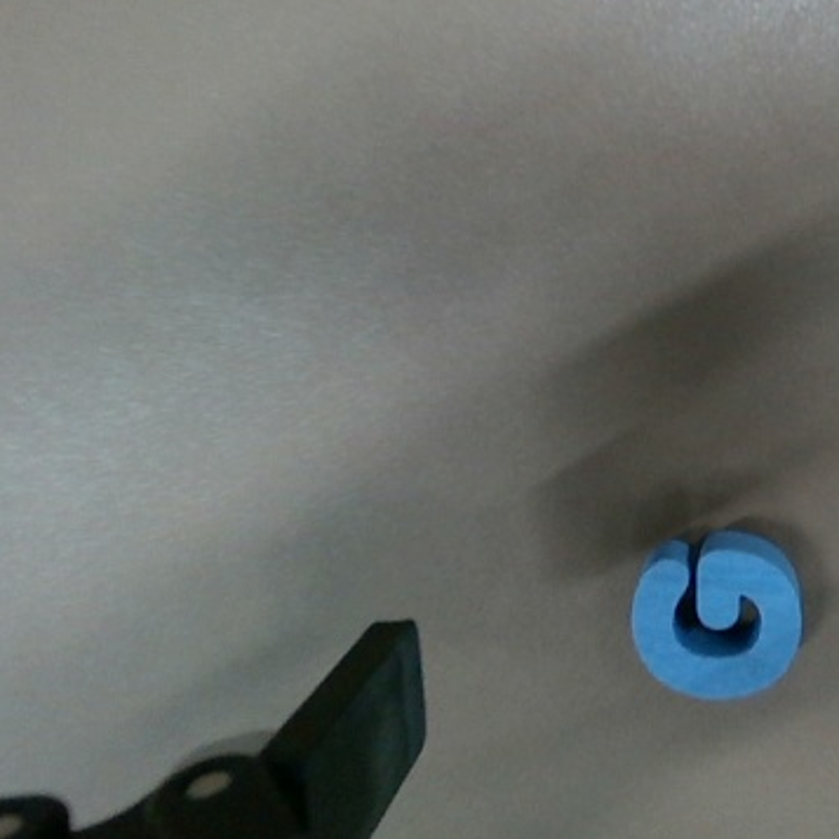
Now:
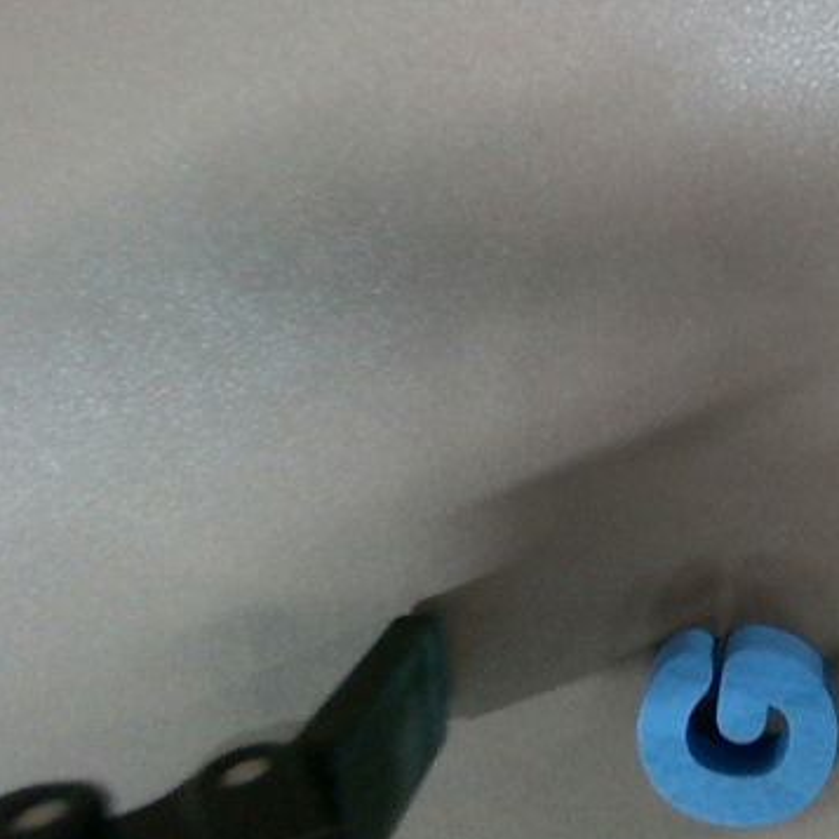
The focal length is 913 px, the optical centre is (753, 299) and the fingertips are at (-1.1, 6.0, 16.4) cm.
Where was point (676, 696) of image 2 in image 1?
[661, 596]
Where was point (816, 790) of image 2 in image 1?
[788, 663]
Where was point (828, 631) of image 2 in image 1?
[788, 528]
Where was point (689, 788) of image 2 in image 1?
[681, 671]
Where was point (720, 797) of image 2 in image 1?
[708, 676]
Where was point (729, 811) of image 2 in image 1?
[718, 687]
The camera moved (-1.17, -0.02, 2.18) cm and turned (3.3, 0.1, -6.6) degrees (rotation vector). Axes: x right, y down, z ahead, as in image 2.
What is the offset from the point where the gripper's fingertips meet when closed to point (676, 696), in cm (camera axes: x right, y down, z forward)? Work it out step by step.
In image 1: (661, 596)
Lens distortion: small
Corrected for the turn = (661, 596) rotated by (-3.3, -0.1, 6.6) degrees = (620, 642)
Parallax in x = 620 − 676 = -56 px
Pixels from centre = 620 − 753 = -133 px
Depth = (focal length × move right − pixels from centre × move ahead) ÷ parallax = (913 × (-1.17) − (-133) × 2.18) ÷ (-56) = (-1068.21 − (-289.94)) ÷ (-56) = -778.27 ÷ (-56) = 13.9 cm
Right of the camera = (x − centre x) × depth ÷ focal length = (676 − 753) × 13.9 ÷ 913 = -1.2 cm
Down from the camera = (y − centre y) × depth ÷ focal length = (696 − 299) × 13.9 ÷ 913 = 6.0 cm
Offset = (right, down, depth) − fingertips = (-1.2, 6.0, 13.9) − (-1.1, 6.0, 16.4) = (-0.1, 0.0, -2.5) cm
Would closing now pinch that exact spot? yes
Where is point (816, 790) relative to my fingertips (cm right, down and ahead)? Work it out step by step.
In image 1: (788, 663)
Lens distortion: small
Corrected for the turn = (788, 663) rotated by (-3.3, -0.1, 6.6) degrees = (741, 727)
Parallax in x = 741 − 816 = -75 px
Pixels from centre = 741 − 753 = -12 px
Depth = (focal length × move right − pixels from centre × move ahead) ÷ parallax = (913 × (-1.17) − (-12) × 2.18) ÷ (-75) = (-1068.21 − (-26.16)) ÷ (-75) = -1042.05 ÷ (-75) = 13.9 cm
Right of the camera = (x − centre x) × depth ÷ focal length = (816 − 753) × 13.9 ÷ 913 = 1.0 cm
Down from the camera = (y − centre y) × depth ÷ focal length = (790 − 299) × 13.9 ÷ 913 = 7.5 cm
Offset = (right, down, depth) − fingertips = (1.0, 7.5, 13.9) − (-1.1, 6.0, 16.4) = (2.1, 1.5, -2.5) cm
Would closing now pinch that exact spot? maybe
